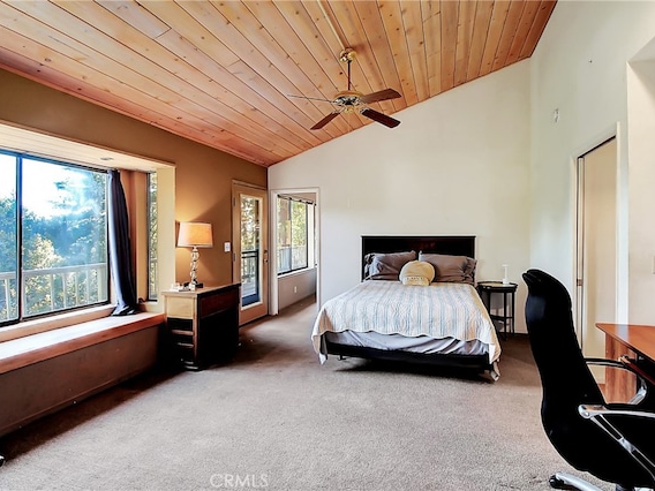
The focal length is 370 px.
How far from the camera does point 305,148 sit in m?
5.72

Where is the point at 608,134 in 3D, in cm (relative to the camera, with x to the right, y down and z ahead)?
(196, -78, 251)

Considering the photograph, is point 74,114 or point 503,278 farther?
point 503,278

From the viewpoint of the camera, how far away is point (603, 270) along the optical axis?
3253 millimetres

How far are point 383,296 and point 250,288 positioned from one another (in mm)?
2776

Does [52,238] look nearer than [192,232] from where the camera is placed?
Yes

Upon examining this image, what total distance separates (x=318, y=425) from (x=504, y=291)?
122 inches

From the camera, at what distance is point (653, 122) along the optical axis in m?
2.13

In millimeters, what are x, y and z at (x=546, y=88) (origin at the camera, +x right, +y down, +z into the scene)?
(2471, -1777, 4091)

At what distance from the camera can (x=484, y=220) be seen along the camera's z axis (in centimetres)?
505

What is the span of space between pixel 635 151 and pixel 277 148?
4.18 m

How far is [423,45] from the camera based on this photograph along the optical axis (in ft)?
11.9

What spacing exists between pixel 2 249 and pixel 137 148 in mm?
1352

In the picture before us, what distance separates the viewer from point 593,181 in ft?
10.5

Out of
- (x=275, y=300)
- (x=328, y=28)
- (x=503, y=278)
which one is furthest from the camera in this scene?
(x=275, y=300)

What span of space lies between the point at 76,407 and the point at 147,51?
2699 millimetres

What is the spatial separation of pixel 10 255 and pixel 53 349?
882 millimetres

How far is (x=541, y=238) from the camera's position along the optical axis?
436cm

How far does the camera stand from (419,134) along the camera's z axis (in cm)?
531

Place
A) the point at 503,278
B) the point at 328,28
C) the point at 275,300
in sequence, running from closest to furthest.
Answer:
the point at 328,28 < the point at 503,278 < the point at 275,300

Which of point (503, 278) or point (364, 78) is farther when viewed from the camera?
point (503, 278)

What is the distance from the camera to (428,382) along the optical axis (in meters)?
3.28

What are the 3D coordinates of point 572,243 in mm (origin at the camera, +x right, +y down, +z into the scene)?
(2251, -15, 3317)
